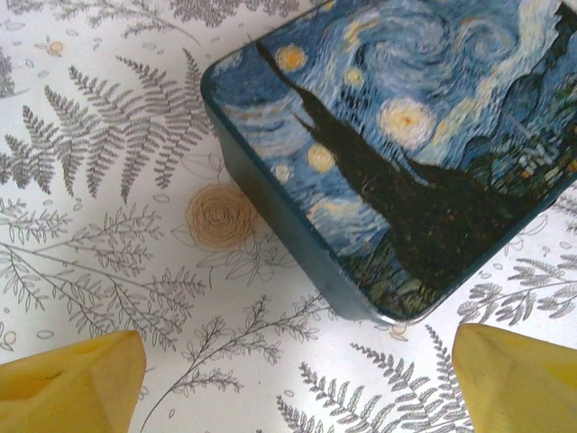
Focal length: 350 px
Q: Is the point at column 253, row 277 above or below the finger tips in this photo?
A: Above.
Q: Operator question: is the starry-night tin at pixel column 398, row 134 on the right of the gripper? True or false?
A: True.
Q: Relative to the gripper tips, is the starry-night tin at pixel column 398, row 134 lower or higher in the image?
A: Higher.
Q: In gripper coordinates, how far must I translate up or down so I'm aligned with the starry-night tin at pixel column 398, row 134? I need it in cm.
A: 4.0 centimeters up.
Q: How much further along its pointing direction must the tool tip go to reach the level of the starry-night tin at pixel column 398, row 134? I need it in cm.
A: 7.2 centimeters.
